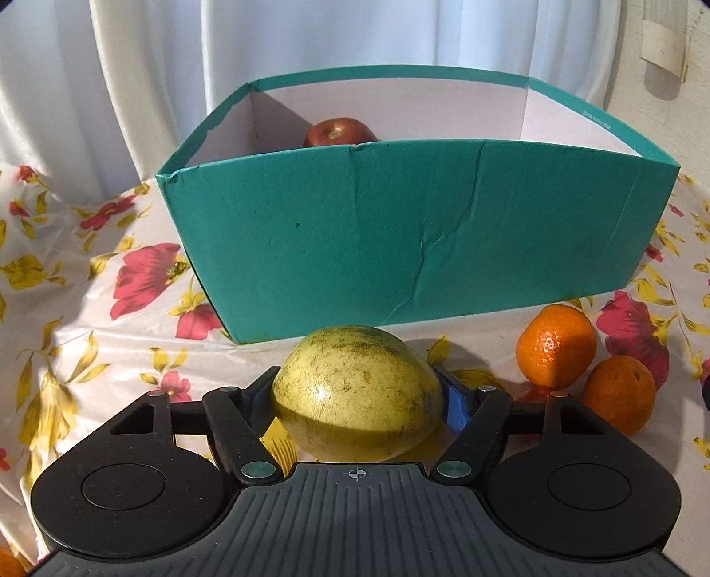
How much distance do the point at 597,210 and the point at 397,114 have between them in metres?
0.216

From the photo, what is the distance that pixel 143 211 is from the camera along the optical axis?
0.312 metres

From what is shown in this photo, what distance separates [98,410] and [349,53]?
45.6 centimetres

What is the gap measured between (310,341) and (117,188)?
17.72 inches

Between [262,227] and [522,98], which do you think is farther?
[522,98]

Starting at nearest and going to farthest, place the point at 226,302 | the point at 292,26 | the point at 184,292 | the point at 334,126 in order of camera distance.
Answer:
the point at 226,302
the point at 184,292
the point at 334,126
the point at 292,26

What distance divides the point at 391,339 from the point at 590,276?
15.3 centimetres

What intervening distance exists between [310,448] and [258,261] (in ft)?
0.265

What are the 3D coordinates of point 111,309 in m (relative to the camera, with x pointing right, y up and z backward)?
(-0.192, -0.012, -0.210)

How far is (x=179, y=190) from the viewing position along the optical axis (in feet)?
0.366

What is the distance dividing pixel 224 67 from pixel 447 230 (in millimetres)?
336

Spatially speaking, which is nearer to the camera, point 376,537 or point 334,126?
point 376,537

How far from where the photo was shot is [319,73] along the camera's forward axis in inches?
9.91

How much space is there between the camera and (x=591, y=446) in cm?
5.5

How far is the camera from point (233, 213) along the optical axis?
12.1 cm

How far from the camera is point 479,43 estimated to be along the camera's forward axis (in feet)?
1.179

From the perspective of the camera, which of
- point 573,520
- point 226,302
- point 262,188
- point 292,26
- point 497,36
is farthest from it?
point 497,36

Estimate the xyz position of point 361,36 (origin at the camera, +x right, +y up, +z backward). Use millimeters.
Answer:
(9, 330, -333)

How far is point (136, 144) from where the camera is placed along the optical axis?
1.028 feet

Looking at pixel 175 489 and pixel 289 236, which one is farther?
pixel 289 236

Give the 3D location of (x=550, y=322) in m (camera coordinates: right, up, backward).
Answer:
(0.091, -0.013, -0.136)

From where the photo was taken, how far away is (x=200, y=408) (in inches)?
3.61

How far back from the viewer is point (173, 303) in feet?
0.685
